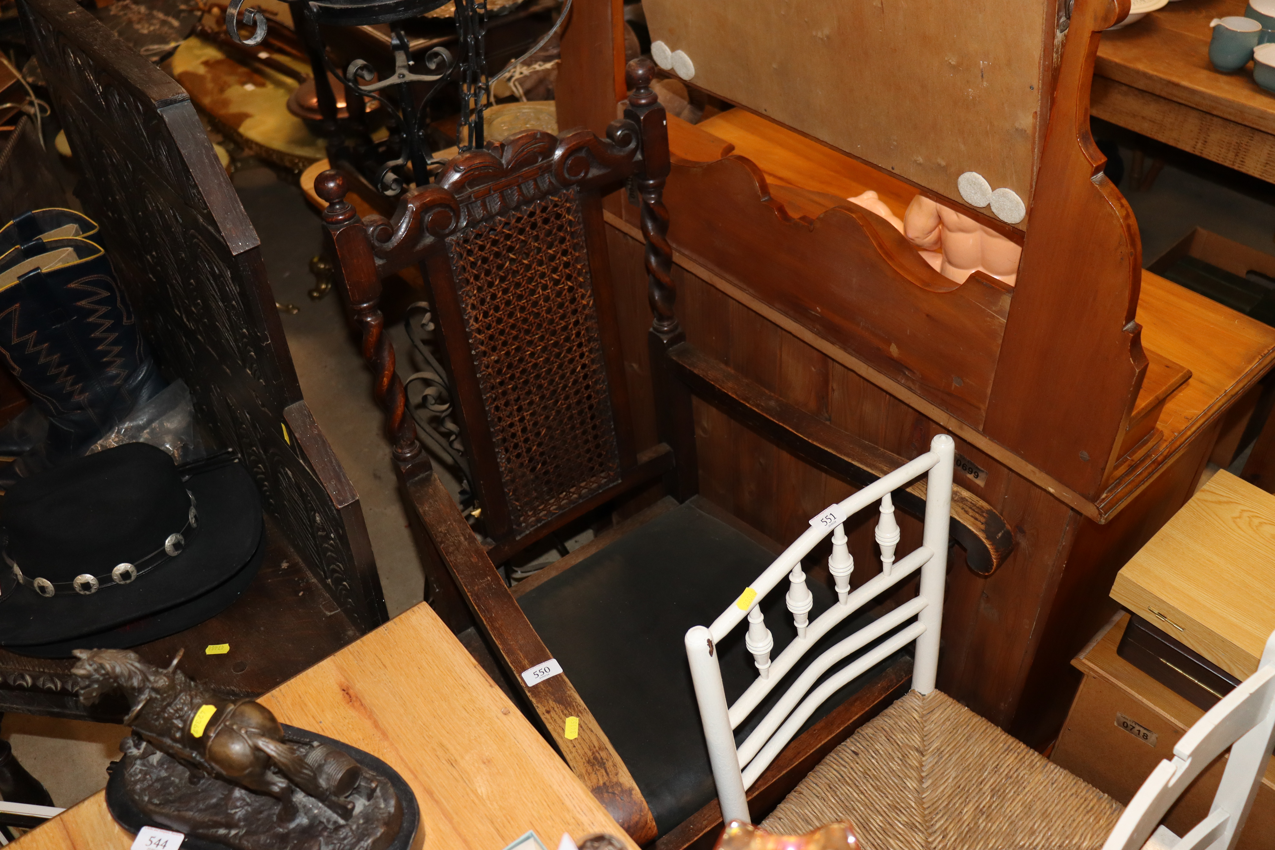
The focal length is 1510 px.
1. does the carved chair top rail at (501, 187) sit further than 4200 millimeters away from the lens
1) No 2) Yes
1
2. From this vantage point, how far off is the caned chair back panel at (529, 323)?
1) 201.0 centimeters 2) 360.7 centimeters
1
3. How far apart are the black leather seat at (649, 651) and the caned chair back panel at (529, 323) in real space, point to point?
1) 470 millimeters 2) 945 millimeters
1
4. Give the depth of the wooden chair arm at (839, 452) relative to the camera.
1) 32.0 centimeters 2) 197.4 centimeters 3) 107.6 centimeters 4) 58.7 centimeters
2
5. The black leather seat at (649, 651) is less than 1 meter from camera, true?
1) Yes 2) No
2
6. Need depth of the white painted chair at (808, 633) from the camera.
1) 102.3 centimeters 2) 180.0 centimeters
2
